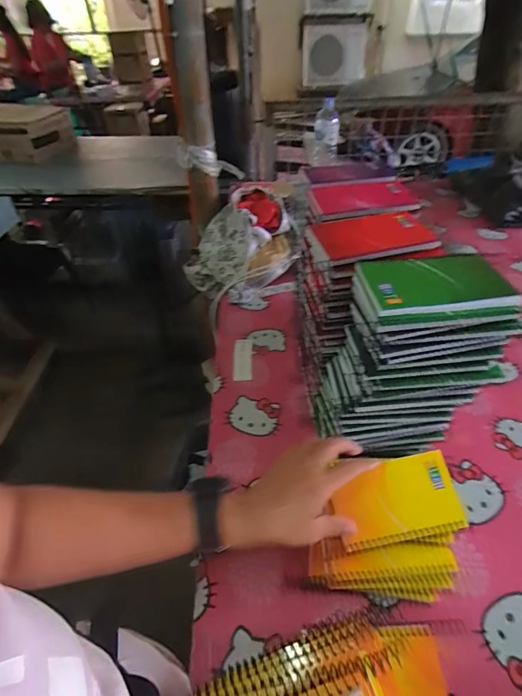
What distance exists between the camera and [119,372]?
73.26 inches

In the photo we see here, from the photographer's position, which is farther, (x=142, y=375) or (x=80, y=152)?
(x=80, y=152)

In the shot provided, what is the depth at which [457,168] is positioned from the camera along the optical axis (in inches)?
49.16

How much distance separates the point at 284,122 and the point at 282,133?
0.080 m

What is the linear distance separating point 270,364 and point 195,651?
420 mm

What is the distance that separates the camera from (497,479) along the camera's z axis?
1.666 feet

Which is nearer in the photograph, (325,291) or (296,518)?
(296,518)

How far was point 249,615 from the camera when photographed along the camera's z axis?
15.97 inches

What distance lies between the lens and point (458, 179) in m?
1.248

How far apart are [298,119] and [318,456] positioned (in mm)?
1453

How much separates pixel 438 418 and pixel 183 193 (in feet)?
5.241

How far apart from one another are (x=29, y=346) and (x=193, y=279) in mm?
929

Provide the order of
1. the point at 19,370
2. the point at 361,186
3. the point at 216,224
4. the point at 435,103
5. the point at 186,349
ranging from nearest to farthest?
the point at 361,186 < the point at 216,224 < the point at 435,103 < the point at 19,370 < the point at 186,349

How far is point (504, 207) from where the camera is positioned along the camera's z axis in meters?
1.014

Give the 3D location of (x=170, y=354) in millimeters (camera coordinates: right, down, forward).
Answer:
(-439, 30, 1819)

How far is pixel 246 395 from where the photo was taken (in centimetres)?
63.2

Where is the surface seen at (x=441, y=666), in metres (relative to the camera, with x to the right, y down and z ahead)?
(0.177, 0.312, 0.368)

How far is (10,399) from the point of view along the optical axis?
1.503 meters

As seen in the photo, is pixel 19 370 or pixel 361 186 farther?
pixel 19 370

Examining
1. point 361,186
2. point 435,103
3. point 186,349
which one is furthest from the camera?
point 186,349

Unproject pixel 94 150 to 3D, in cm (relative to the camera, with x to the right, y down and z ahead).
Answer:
(-92.1, -109.4, 208.2)

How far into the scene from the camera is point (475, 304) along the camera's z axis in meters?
0.339
